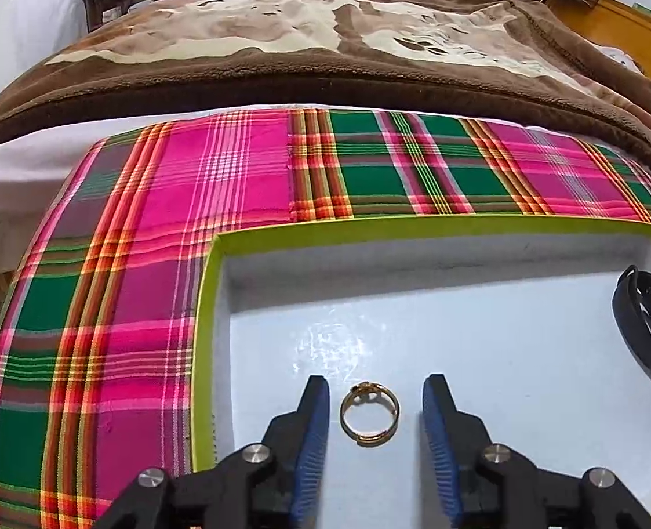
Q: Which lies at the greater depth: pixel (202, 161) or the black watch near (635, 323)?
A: pixel (202, 161)
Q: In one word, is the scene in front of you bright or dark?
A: Bright
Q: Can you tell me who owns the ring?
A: I can't tell who owns the ring from this photo.
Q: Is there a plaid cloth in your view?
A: Yes, there is.
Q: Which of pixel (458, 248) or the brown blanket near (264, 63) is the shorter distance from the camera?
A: pixel (458, 248)
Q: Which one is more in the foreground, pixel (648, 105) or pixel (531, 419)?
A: pixel (531, 419)
